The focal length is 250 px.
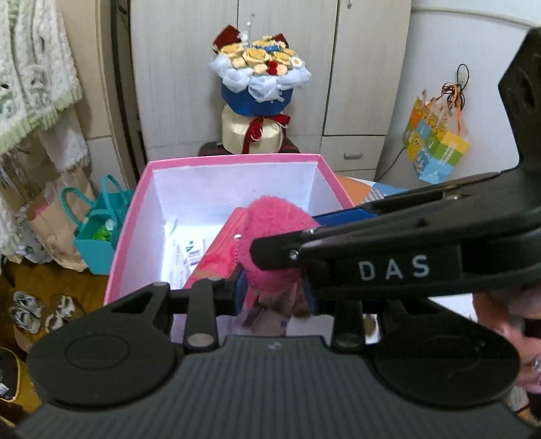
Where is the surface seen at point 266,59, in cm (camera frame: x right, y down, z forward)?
(-1.6, -36.6, 54.6)

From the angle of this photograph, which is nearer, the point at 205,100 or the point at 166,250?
the point at 166,250

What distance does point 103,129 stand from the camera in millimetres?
847

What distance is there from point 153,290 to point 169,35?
83.8 cm

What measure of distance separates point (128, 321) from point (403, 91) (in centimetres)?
120.9

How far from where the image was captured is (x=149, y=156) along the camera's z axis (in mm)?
878

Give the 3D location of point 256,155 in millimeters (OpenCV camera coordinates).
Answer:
(-19, -60, 284)

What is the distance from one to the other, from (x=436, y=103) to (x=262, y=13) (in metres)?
0.668

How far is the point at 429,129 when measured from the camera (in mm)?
684

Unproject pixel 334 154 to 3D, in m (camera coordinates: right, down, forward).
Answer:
(0.275, -0.239, 1.089)

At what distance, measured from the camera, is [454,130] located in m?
0.626

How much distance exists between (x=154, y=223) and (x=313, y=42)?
0.821 m

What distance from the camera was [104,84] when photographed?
73.3 centimetres

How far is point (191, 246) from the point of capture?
311mm

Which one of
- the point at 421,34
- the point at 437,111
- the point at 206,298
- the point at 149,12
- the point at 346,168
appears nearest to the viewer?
the point at 206,298

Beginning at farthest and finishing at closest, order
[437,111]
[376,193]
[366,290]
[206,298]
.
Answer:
[437,111] > [376,193] > [206,298] > [366,290]

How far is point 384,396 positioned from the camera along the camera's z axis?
1.54 inches

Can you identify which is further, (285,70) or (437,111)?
(437,111)

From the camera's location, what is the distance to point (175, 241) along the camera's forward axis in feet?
1.030

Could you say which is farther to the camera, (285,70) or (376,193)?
(285,70)

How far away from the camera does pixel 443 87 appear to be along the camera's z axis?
0.625 m

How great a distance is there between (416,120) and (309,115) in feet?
1.360

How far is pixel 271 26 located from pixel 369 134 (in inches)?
25.34
